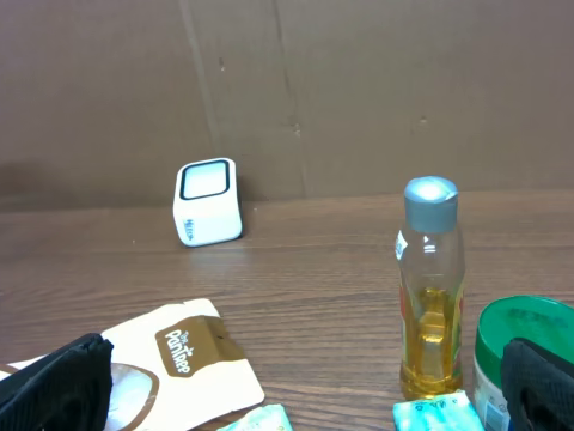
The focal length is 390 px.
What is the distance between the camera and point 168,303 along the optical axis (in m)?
0.450

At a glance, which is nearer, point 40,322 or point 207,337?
point 207,337

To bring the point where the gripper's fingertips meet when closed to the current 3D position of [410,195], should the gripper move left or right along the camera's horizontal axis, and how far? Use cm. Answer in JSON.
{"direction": "right", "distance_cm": 6.7}

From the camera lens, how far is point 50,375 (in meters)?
0.077

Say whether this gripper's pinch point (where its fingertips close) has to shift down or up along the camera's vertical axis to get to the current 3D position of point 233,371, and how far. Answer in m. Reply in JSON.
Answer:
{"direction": "down", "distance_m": 0.092}

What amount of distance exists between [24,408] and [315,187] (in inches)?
23.09

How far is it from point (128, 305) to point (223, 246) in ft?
0.473

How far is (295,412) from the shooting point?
29.1 centimetres

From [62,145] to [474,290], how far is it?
74.2 cm

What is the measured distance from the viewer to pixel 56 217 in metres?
0.777

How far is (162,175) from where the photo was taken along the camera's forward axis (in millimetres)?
720

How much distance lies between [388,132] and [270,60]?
0.666 feet

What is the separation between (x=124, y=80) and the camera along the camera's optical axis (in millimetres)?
655

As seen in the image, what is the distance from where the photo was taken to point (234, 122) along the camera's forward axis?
0.633 m

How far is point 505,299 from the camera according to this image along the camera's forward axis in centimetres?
23.6

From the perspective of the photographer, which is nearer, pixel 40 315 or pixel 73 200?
pixel 40 315

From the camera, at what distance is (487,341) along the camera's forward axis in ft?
0.701

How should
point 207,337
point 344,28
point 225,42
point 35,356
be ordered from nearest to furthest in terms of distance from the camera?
point 207,337
point 35,356
point 344,28
point 225,42

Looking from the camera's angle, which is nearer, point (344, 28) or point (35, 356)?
point (35, 356)

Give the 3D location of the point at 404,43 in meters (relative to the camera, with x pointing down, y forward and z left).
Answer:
(-0.232, 0.511, -0.160)

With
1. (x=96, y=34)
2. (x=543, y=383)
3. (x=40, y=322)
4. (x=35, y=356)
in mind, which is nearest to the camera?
(x=543, y=383)

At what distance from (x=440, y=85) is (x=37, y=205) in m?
0.812

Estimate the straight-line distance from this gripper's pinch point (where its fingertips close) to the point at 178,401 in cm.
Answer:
23.9

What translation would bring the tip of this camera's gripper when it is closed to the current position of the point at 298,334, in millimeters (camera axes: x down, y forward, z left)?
(77, 269, -4)

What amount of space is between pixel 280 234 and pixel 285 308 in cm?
16.8

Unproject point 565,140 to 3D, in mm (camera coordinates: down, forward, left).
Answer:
(-103, 504, -384)

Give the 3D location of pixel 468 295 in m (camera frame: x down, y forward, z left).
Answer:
(0.078, 0.369, -0.179)
